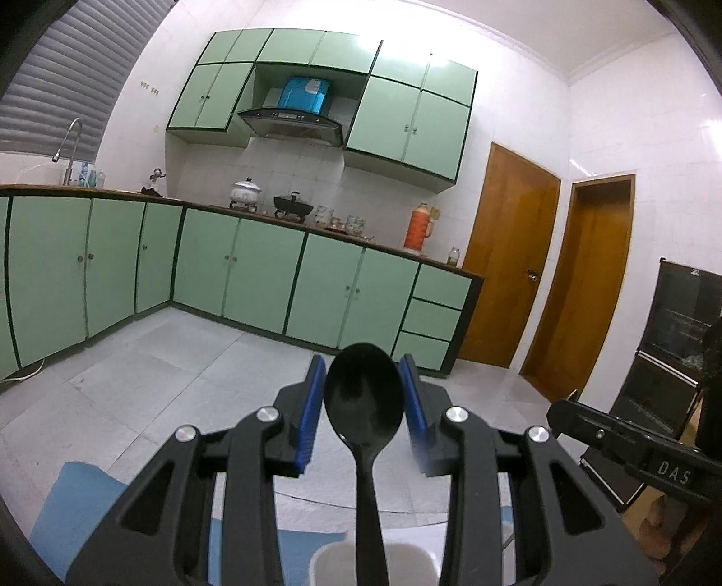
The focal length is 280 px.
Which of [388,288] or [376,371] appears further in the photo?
[388,288]

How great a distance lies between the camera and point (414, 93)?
1567 mm

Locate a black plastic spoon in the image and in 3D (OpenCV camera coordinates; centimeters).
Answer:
(363, 406), at (0.1, 4.3, 10.3)

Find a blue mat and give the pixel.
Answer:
[72,496]

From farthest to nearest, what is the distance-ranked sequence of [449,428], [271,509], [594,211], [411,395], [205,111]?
[594,211] > [205,111] > [411,395] > [449,428] > [271,509]

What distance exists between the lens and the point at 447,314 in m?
1.801

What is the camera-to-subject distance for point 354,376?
10.9cm

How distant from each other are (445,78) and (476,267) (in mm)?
1634

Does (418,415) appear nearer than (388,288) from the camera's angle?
Yes

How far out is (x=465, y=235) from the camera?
7.400 ft

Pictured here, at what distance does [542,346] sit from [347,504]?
2.472 metres

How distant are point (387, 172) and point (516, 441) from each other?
7.169 feet

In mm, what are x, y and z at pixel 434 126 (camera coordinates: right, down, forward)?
(504, -1186, 1628)

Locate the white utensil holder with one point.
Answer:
(332, 553)

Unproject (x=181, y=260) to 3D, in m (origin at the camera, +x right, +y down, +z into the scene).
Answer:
(-1.304, -0.261, 1.684)

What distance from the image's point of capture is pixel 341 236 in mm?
1686

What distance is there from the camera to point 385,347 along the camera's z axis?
1845mm

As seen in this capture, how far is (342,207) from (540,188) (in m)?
1.960

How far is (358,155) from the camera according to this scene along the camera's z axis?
1.758 metres

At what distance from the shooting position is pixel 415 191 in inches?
85.33

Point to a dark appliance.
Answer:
(677,352)
